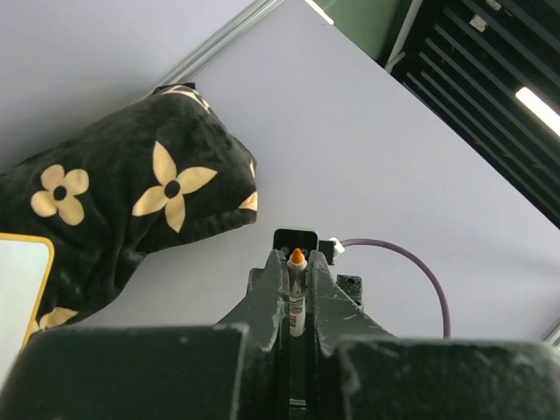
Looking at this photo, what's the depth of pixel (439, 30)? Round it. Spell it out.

Two hundred thirty-seven centimetres.

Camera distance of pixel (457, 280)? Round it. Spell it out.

Eighty-three centimetres.

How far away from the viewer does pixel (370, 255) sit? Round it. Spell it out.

Eighty-five centimetres.

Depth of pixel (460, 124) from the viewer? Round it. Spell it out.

Two hundred ninety-two centimetres.

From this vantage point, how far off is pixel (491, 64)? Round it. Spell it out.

Two hundred twenty-eight centimetres.

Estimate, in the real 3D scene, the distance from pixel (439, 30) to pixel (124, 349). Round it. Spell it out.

Two hundred eighty-one centimetres.

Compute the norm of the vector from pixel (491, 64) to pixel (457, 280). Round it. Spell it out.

Two hundred three centimetres.

